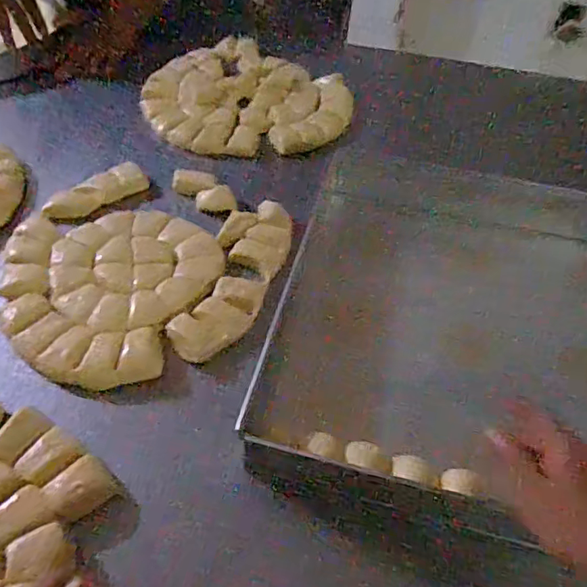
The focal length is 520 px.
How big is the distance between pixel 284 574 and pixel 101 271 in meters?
0.347

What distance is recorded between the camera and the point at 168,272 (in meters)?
0.557

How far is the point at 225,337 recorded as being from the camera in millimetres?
521

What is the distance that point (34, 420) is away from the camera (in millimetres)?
443

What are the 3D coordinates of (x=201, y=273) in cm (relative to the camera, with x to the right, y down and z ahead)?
(-9.9, -2.1, 56.1)

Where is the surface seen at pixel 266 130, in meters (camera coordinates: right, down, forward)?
(-0.040, -0.239, 0.765)

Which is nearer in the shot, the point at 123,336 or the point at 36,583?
the point at 36,583

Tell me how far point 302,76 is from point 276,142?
173mm

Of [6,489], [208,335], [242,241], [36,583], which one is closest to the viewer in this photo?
[36,583]

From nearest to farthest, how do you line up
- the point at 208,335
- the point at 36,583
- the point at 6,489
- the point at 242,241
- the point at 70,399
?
the point at 36,583 < the point at 6,489 < the point at 70,399 < the point at 208,335 < the point at 242,241

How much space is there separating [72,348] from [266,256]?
0.709ft

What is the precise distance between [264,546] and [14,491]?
194 millimetres

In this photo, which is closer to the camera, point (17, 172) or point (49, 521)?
point (49, 521)

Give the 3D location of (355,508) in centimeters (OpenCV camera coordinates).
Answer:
(4.7, 16.3, 39.5)

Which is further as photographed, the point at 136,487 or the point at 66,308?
the point at 66,308

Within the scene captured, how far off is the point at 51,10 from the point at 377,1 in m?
0.537

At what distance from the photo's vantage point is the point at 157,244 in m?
0.583

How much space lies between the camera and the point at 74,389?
474 mm

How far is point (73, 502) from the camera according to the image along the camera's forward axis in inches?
15.63

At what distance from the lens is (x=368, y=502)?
1.312 feet

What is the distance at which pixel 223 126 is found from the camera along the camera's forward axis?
2.483ft

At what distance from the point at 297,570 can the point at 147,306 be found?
28.3 centimetres

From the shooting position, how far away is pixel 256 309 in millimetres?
544
